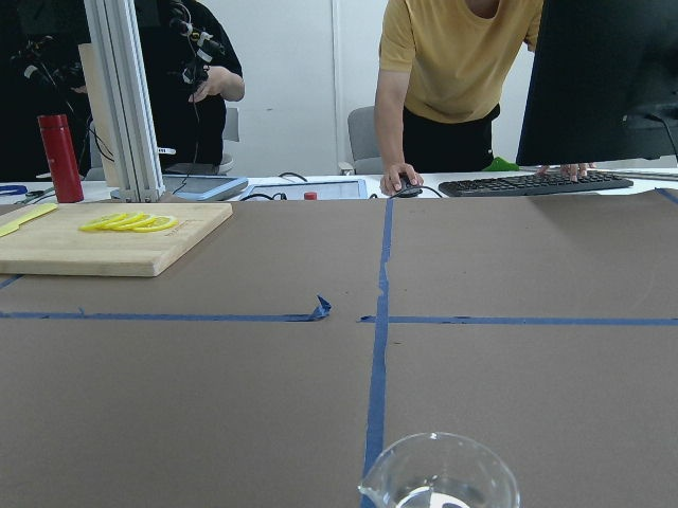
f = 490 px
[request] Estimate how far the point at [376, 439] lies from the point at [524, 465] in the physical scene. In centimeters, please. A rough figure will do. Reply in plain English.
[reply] The estimated distance from the point at [376, 439] to the point at [524, 465] is 8 centimetres.
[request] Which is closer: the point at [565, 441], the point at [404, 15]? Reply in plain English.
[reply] The point at [565, 441] and the point at [404, 15] differ in depth, and the closer of them is the point at [565, 441].
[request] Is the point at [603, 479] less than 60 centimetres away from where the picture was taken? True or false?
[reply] True
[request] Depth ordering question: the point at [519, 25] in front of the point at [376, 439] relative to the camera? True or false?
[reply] False
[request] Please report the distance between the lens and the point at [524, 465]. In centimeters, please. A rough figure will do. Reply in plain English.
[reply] The point at [524, 465] is at a depth of 25 centimetres.
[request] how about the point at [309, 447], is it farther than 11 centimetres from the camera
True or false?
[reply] True
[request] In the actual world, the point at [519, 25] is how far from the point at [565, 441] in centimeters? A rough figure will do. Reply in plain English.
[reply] Straight-line distance, the point at [519, 25] to the point at [565, 441]: 141 centimetres.
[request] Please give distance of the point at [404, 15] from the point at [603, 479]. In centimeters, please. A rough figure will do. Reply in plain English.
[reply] The distance separating the point at [404, 15] and the point at [603, 479] is roughly 136 centimetres.
